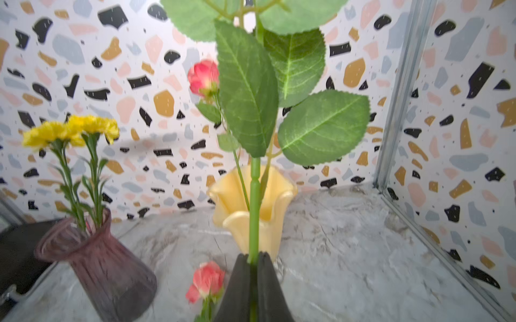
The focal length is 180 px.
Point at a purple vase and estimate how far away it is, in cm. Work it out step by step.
Pixel: (117, 280)
Edges: (60, 221), (148, 306)
Size in the image = √((148 - 60)² + (306 - 221)²) = 122 px
Actual size ≈ 22.4 cm
Distance = focal length × actual size / size in the image = 180 × 22.4 / 122 = 33.0 cm
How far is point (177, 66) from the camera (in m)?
0.443
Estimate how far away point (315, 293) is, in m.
0.362
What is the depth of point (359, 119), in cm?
7.9
